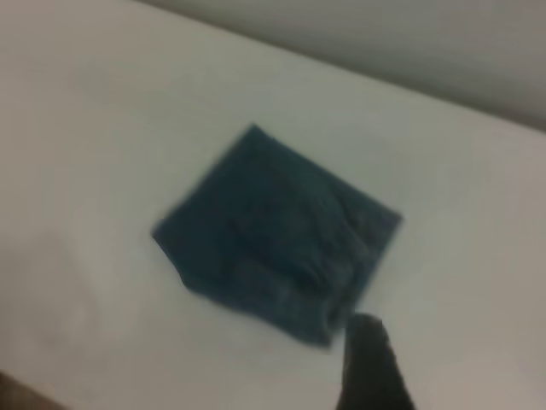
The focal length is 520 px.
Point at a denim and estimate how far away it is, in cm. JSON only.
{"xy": [274, 238], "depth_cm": 65.6}
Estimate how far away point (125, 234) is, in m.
0.68
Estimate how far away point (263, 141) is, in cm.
71.9
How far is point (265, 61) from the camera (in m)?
0.79
